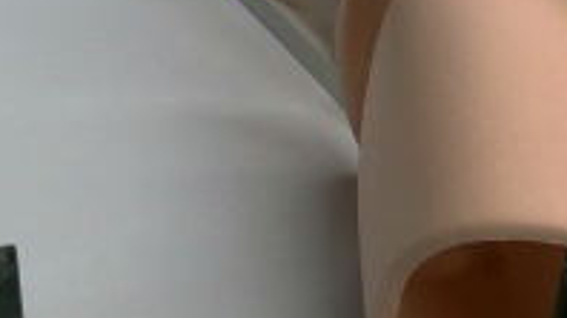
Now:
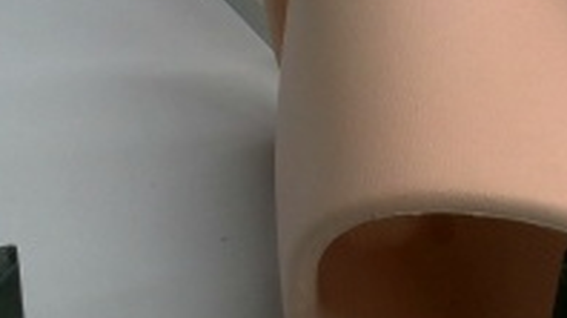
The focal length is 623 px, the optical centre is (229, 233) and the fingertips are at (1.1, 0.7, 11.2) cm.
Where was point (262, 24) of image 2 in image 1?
[322, 69]
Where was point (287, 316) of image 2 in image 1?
out of view
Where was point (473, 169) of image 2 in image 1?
[550, 205]
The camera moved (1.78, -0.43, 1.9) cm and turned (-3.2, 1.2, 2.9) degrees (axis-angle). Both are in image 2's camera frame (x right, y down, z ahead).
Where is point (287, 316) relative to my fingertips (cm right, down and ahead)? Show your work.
In image 1: out of view, so can't triangulate
Estimated depth: about 11.6 cm
Right of the camera = (x - centre x) * depth / focal length = (287 - 229) * 11.6 / 623 = 1.1 cm
Down from the camera = (y - centre y) * depth / focal length = (316 - 233) * 11.6 / 623 = 1.5 cm
From the fingertips = (right, down, depth) - fingertips = (1.1, 1.5, 11.6) - (1.1, 0.7, 11.2) = (0.0, 0.8, 0.4) cm
Is that point where the fingertips would close? yes
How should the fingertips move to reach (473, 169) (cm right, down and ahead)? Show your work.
In image 1: (550, 205)
Lens distortion: small
With the camera's turn undone = (550, 205) rotated by (3.2, -1.2, -2.9) degrees = (532, 155)
Shift in x = 532 - 473 = 59 px
Pixels from centre = 532 - 229 = 303 px
Depth = (focal length * move right - pixels from centre * move ahead) / shift = (623 * 1.78 - 303 * 1.9) / 59 = (1108.94 - 575.7) / 59 = 533.24 / 59 = 9.0 cm
Right of the camera = (x - centre x) * depth / focal length = (473 - 229) * 9.0 / 623 = 3.5 cm
Down from the camera = (y - centre y) * depth / focal length = (169 - 233) * 9.0 / 623 = -0.9 cm
From the fingertips = (right, down, depth) - fingertips = (3.5, -0.9, 9.0) - (1.1, 0.7, 11.2) = (2.4, -1.6, -2.2) cm
Is that point where the fingertips would close? no
